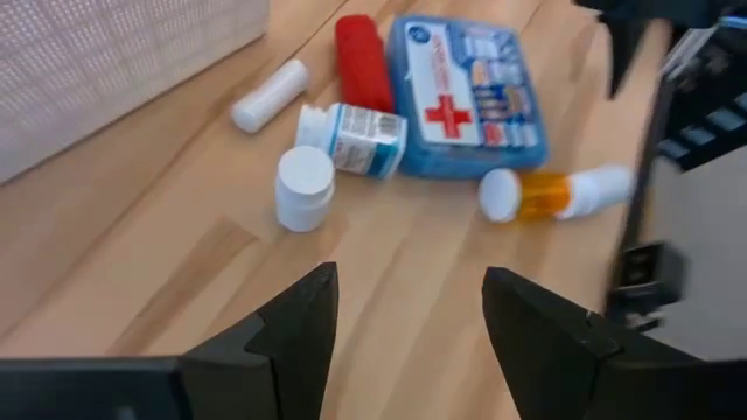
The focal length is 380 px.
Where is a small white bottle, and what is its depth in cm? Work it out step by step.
Position in the image: (358, 134)
Edges: (298, 127), (404, 150)
Span in pixels = √((404 - 298)² + (150 - 127)²) = 108 px
Real span ≈ 8.7 cm
Depth = focal length × real span / span in pixels = 380 × 8.7 / 108 = 30.6 cm
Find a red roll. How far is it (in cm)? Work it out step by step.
Position in the image: (362, 62)
Edges: (338, 69), (385, 61)
Span in pixels = √((385 - 338)² + (69 - 61)²) = 48 px
Real span ≈ 4.6 cm
Depth = focal length × real span / span in pixels = 380 × 4.6 / 48 = 36.4 cm
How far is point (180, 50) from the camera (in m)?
0.309
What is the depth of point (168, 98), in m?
0.331
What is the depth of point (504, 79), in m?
0.374
